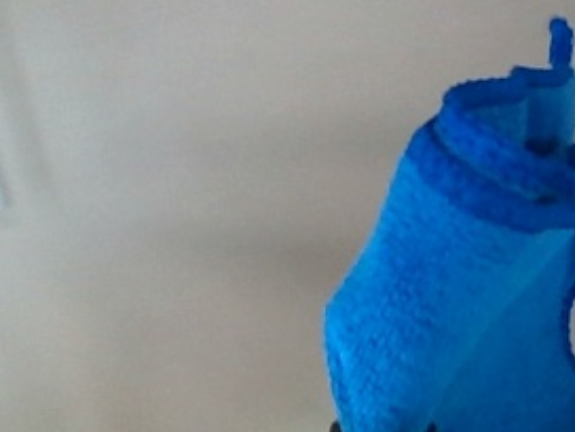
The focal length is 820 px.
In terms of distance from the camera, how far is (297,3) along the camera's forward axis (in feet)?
1.718

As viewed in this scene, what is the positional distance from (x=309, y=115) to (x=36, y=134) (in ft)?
1.240

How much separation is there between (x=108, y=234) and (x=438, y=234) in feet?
2.283

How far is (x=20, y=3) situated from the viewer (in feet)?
2.508

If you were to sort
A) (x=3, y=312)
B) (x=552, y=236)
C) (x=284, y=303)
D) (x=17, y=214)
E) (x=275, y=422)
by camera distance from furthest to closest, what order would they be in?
(x=3, y=312) → (x=17, y=214) → (x=275, y=422) → (x=284, y=303) → (x=552, y=236)

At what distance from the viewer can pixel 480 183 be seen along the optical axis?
13.7 centimetres

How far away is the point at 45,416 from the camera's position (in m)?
1.088

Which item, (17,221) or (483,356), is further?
(17,221)

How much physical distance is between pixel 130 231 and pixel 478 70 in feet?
1.397

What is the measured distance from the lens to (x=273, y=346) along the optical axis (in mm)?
682

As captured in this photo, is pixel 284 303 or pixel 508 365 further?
pixel 284 303

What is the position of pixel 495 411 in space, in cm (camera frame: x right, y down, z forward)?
(4.2, 4.0, 16.4)

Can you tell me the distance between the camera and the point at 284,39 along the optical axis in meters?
0.544

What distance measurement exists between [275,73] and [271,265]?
0.519 ft

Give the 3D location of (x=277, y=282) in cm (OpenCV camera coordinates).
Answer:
(-0.5, 5.1, 64.7)

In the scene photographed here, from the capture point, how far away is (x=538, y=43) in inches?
16.24

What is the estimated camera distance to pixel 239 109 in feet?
1.975

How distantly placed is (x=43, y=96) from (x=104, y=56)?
0.413ft

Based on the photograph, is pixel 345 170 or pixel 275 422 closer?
pixel 345 170

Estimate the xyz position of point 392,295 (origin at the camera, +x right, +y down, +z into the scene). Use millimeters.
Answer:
(18, 14, 141)

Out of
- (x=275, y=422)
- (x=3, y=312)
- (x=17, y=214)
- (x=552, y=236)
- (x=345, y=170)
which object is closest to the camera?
(x=552, y=236)

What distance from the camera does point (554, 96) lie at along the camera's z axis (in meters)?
0.154

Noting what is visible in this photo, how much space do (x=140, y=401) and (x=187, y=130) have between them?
0.351 meters
